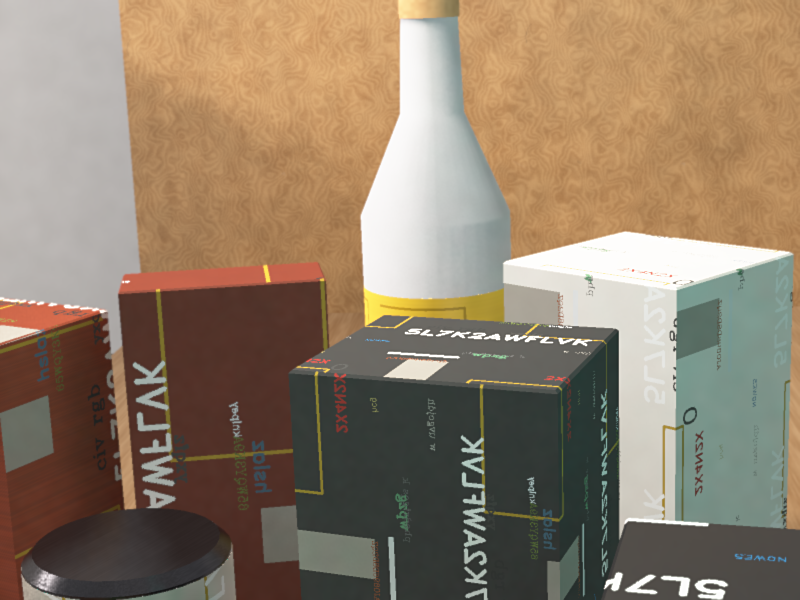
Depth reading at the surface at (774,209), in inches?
49.0 inches.

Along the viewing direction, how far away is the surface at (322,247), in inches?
50.9 inches.

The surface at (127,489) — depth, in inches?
34.0 inches.

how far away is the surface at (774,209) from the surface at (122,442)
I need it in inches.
24.8 inches.

